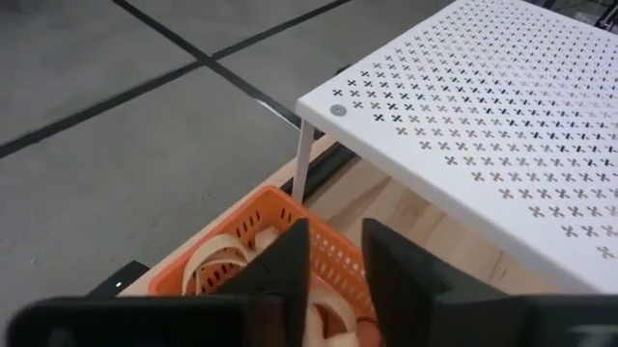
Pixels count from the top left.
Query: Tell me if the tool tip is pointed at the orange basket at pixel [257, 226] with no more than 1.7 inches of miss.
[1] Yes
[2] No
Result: 2
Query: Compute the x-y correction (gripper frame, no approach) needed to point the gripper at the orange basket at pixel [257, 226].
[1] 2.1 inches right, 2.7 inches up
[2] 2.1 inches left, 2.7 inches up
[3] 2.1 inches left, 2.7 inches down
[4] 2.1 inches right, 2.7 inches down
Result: 3
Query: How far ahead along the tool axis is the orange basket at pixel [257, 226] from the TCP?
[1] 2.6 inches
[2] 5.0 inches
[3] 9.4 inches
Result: 2
